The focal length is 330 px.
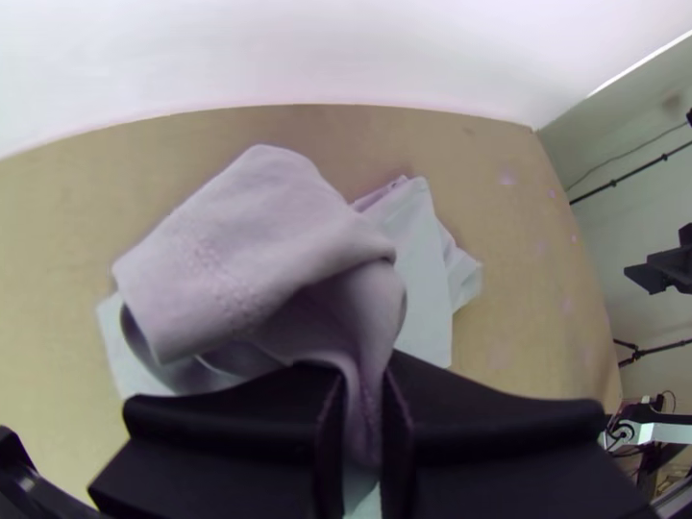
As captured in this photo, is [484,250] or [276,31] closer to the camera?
[276,31]

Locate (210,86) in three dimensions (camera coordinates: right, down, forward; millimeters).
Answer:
(-146, -183, 299)

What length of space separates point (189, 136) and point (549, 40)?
572 millimetres

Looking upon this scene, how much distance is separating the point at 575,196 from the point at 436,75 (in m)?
1.613

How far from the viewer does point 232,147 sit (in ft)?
1.036

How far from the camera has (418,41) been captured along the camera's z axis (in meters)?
0.350

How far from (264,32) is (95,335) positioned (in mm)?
312

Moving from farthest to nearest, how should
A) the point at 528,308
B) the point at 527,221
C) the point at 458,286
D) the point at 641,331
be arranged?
the point at 641,331 > the point at 527,221 > the point at 528,308 > the point at 458,286

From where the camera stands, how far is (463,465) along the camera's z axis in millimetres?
38

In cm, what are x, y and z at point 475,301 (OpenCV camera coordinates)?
(16.8, 5.5, 40.9)

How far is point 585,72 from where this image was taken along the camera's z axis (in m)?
0.540

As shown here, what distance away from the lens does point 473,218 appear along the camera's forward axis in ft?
1.498

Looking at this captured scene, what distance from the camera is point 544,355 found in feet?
1.497

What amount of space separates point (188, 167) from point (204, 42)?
123mm

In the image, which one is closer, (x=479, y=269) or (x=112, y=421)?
(x=112, y=421)

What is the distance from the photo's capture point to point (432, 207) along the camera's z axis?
0.411 meters

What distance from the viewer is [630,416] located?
1.340 feet

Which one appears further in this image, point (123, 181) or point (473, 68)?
point (473, 68)

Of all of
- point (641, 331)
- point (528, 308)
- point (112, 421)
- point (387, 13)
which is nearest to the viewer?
point (112, 421)

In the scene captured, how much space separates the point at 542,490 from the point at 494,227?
49.8 cm

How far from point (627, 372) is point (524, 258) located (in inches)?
72.95

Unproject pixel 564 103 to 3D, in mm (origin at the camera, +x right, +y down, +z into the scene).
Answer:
(613, -451, 715)

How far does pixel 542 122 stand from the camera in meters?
0.824
